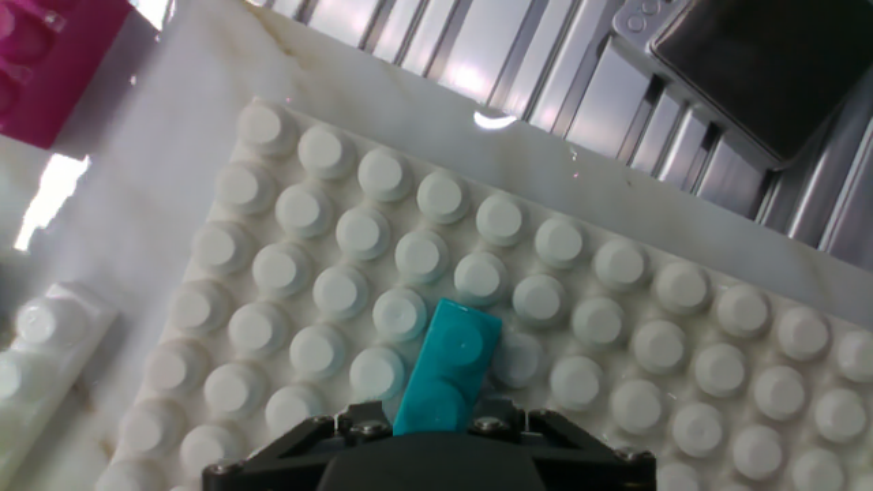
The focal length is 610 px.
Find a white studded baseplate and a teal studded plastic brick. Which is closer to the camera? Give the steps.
White studded baseplate: at (701, 373), depth ≈ 30.7 cm
Teal studded plastic brick: at (461, 338), depth ≈ 27.2 cm
Depths: 27.2 < 30.7
Closer: teal studded plastic brick
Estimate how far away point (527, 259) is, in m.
0.315
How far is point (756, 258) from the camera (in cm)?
35.0
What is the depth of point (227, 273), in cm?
31.5
